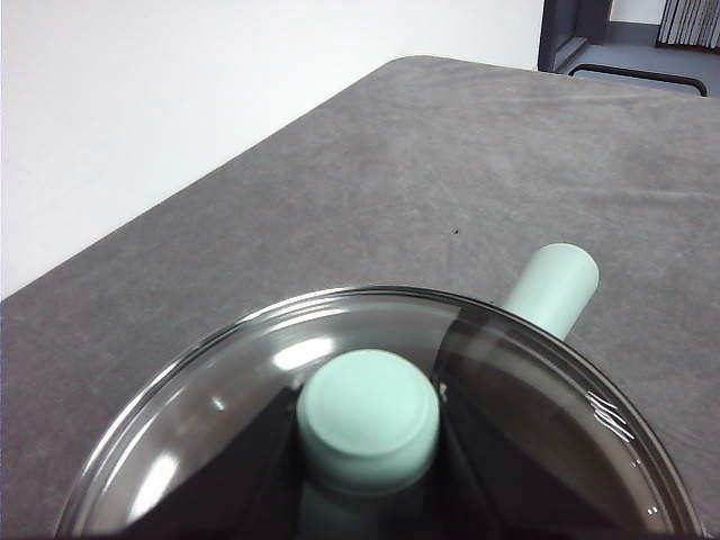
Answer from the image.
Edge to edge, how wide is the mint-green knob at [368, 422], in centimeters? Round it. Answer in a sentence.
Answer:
The estimated width of the mint-green knob at [368, 422] is 3cm.
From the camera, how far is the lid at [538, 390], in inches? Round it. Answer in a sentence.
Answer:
The lid at [538, 390] appears at a camera distance of 6in.
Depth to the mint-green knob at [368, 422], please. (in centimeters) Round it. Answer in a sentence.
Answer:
The mint-green knob at [368, 422] sits 10cm from the camera.
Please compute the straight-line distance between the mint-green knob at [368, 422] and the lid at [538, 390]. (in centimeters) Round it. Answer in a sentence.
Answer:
The estimated distance from the lid at [538, 390] to the mint-green knob at [368, 422] is 8cm.
